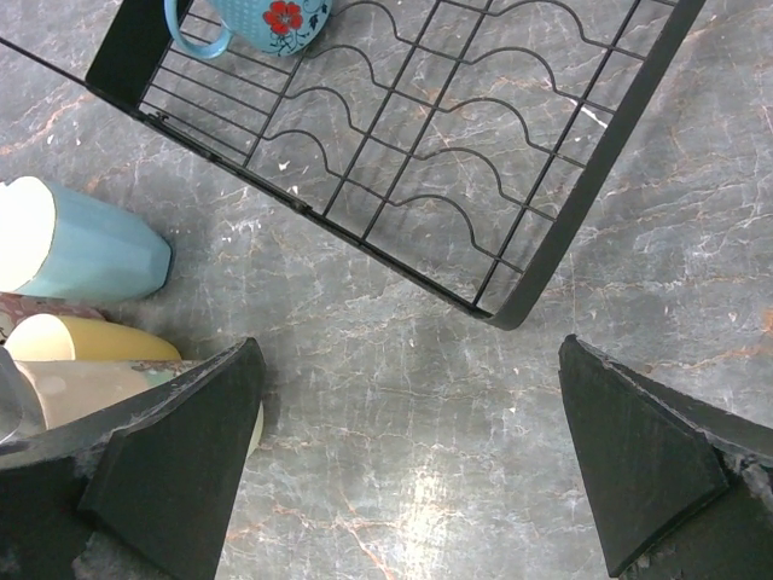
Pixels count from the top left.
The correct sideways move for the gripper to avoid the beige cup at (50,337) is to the right.
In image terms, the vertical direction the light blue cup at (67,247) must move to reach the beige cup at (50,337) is down.
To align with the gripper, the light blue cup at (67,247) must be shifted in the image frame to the right.
